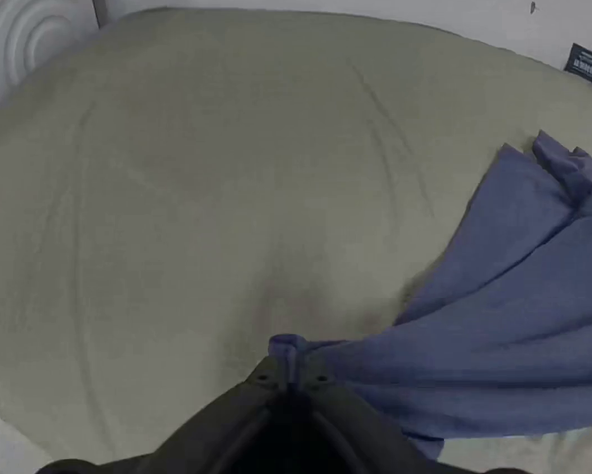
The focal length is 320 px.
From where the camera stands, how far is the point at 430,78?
1.604ft

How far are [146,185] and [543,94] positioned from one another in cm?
80.7

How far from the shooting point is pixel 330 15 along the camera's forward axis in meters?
0.804

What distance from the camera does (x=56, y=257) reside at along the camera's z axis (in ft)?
0.791

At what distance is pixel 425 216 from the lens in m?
0.277

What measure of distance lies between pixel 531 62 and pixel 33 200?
4.151 ft

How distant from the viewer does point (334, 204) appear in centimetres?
28.5

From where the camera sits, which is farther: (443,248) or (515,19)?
(515,19)

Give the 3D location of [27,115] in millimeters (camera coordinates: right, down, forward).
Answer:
(-490, -217, 410)

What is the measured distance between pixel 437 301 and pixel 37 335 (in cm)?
31.8

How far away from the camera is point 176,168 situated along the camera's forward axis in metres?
0.312

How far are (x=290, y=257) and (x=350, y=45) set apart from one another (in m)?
0.541

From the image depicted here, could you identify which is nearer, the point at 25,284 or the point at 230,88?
the point at 25,284

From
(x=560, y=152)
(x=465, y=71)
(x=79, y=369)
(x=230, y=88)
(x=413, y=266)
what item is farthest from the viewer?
(x=465, y=71)

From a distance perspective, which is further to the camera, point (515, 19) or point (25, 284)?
point (515, 19)

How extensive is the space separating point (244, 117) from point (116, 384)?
1.047ft

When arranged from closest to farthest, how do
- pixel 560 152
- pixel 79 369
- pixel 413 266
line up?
1. pixel 79 369
2. pixel 413 266
3. pixel 560 152

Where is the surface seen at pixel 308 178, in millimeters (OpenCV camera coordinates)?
(12, -57, 304)

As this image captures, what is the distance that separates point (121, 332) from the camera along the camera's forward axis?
0.206m

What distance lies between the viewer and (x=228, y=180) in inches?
11.85

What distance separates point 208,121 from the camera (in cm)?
36.5

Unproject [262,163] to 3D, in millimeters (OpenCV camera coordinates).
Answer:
(-34, -75, 317)

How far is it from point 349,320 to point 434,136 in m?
0.269
